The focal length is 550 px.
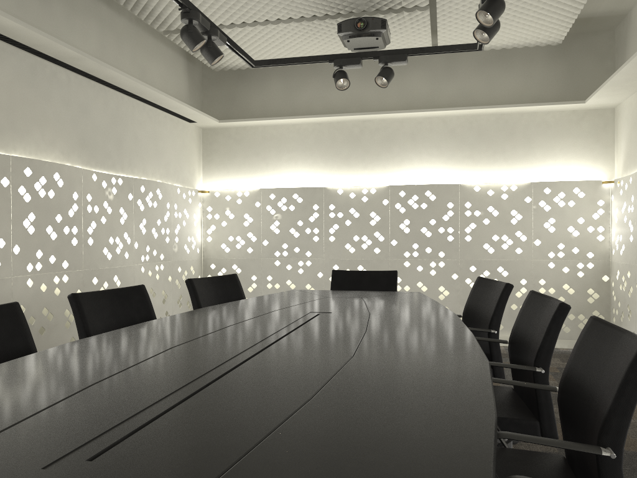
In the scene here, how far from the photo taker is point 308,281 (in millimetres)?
5051

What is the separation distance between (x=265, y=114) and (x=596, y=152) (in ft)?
9.67

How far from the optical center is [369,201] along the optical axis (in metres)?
4.92

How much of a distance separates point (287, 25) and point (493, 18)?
203 cm

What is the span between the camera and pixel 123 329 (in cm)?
189

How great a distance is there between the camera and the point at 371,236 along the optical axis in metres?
4.91

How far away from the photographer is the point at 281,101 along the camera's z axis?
5234mm

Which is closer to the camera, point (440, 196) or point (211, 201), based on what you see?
point (440, 196)

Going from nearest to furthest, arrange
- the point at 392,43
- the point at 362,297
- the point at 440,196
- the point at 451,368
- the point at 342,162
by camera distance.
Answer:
the point at 451,368
the point at 362,297
the point at 392,43
the point at 440,196
the point at 342,162

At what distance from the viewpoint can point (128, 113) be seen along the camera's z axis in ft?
13.6

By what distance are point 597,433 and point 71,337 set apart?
3.21m

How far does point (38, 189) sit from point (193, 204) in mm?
1950

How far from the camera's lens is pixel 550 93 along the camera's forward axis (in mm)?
4703

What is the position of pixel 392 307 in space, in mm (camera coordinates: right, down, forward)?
(323, 302, 2421)

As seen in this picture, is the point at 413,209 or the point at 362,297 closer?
the point at 362,297

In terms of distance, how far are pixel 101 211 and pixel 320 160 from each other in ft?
6.99

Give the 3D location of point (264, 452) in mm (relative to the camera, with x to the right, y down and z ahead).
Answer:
(-81, 316, 816)

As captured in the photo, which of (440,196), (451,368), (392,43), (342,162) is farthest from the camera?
(342,162)

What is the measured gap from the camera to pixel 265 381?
3.99ft

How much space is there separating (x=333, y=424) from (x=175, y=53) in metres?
4.59

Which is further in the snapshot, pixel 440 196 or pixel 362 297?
pixel 440 196

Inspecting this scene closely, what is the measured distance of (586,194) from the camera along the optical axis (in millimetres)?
4504

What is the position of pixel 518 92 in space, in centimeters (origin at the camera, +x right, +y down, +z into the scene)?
(173, -126, 476)
